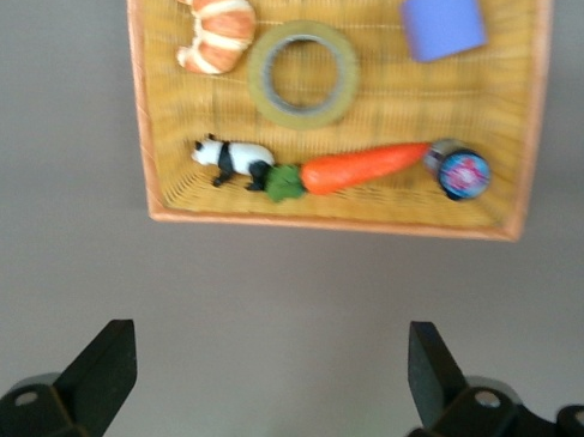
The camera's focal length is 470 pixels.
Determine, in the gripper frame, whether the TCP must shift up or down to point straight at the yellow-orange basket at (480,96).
Up.
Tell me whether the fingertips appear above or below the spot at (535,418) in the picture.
Above.
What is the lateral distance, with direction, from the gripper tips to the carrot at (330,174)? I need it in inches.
1.6 inches right.
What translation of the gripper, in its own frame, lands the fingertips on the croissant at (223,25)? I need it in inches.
2.6 inches left / 7.2 inches up / 12.4 inches forward.
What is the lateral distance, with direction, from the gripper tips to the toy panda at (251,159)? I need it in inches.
1.8 inches left.
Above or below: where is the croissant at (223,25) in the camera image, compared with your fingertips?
Above.
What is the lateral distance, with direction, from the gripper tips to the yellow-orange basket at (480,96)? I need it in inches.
8.0 inches right.
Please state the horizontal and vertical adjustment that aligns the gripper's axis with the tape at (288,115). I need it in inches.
0.1 inches left / 3.7 inches up.
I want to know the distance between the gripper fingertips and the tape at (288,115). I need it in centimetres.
Around 34.2 centimetres.
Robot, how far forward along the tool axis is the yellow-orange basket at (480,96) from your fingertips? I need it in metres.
Around 0.350 metres.
